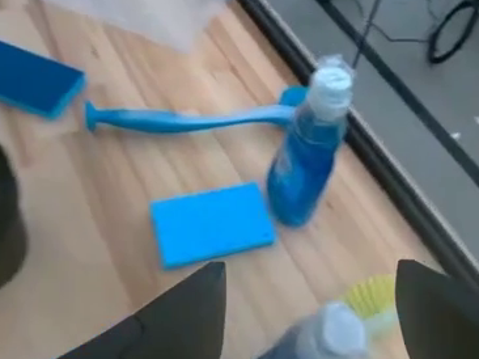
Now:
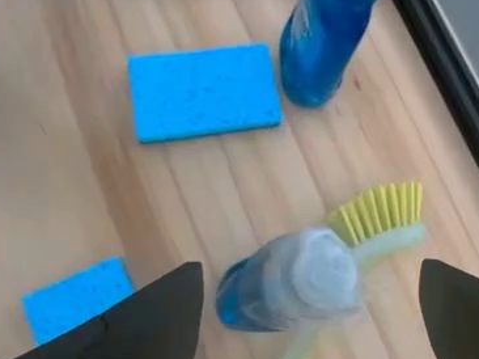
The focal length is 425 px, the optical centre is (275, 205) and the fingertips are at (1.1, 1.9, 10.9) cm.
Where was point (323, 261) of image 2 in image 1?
[342, 324]
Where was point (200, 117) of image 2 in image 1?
[213, 242]
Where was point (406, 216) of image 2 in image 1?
[384, 304]
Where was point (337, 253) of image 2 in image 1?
[350, 317]
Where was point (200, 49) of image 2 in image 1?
[205, 191]
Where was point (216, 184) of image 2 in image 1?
[228, 295]
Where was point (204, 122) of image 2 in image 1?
[217, 246]
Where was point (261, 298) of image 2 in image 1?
out of view
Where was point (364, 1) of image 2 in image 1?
[331, 152]
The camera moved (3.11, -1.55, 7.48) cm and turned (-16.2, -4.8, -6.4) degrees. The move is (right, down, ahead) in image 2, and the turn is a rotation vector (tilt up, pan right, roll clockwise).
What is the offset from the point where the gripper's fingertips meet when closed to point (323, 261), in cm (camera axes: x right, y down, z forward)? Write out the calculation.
In image 1: (342, 324)
Lens distortion: small
Corrected for the turn = (342, 324) rotated by (16.2, 4.8, 6.4) degrees = (369, 210)
Shift in y = 210 - 261 = -51 px
Pixels from centre = 210 - 205 = 5 px
Depth = (focal length * move down - pixels from centre * move ahead) / shift = (425 * (-1.55) - 5 * 7.48) / (-51) = (-658.75 - 37.4) / (-51) = -696.15 / (-51) = 13.7 cm
Right of the camera = (x - centre x) * depth / focal length = (323 - 275) * 13.7 / 425 = 1.5 cm
Down from the camera = (y - centre y) * depth / focal length = (261 - 205) * 13.7 / 425 = 1.8 cm
Offset = (right, down, depth) - fingertips = (1.5, 1.8, 13.7) - (1.1, 1.9, 10.9) = (0.4, -0.1, 2.8) cm
Would closing now pinch that exact spot? no
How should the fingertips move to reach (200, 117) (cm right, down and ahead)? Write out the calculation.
In image 1: (213, 242)
Lens distortion: small
Corrected for the turn = (213, 242) rotated by (16.2, 4.8, 6.4) degrees = (251, 116)
Shift in x = 251 - 200 = 51 px
Pixels from centre = 251 - 275 = -24 px
Depth = (focal length * move right - pixels from centre * move ahead) / shift = (425 * 3.11 - (-24) * 7.48) / 51 = (1321.75 - (-179.52)) / 51 = 1501.27 / 51 = 29.4 cm
Right of the camera = (x - centre x) * depth / focal length = (200 - 275) * 29.4 / 425 = -5.2 cm
Down from the camera = (y - centre y) * depth / focal length = (117 - 205) * 29.4 / 425 = -6.1 cm
Offset = (right, down, depth) - fingertips = (-5.2, -6.1, 29.4) - (1.1, 1.9, 10.9) = (-6.3, -8.0, 18.5) cm
Would closing now pinch that exact spot? no
